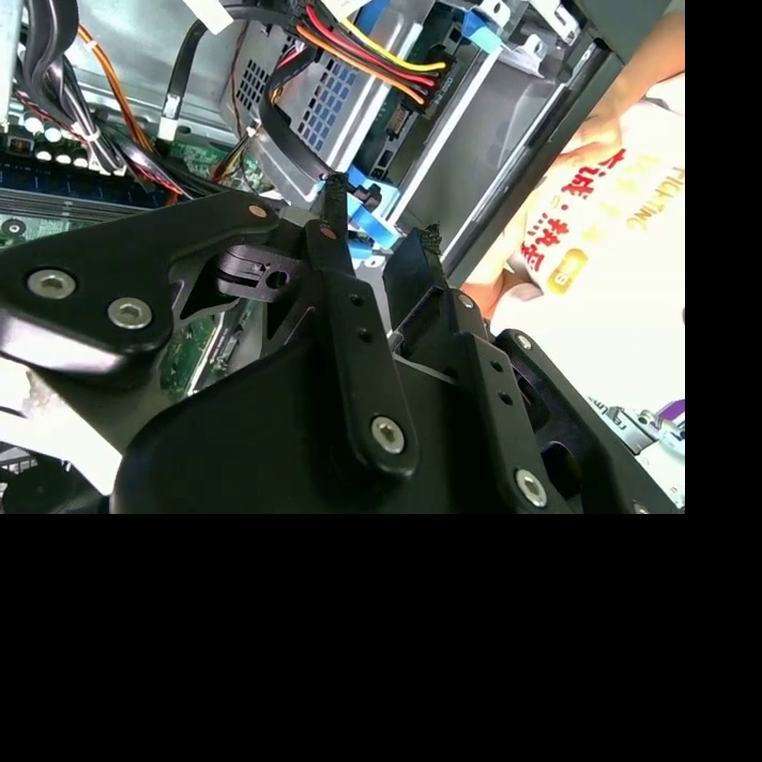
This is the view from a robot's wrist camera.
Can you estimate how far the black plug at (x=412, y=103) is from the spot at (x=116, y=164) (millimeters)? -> 145 mm
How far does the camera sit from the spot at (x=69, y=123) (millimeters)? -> 181 mm
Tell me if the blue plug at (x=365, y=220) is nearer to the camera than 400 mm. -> Yes
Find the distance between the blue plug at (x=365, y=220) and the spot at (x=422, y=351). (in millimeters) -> 68 mm
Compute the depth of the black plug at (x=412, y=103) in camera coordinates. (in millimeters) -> 169 mm
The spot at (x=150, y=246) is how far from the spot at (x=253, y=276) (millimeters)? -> 32 mm
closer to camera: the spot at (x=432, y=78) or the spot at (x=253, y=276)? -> The spot at (x=253, y=276)
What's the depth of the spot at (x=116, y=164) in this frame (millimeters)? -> 208 mm
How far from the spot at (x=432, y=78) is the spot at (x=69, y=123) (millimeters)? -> 154 mm
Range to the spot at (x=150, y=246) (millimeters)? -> 80 mm
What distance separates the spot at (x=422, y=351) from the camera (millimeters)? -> 118 mm
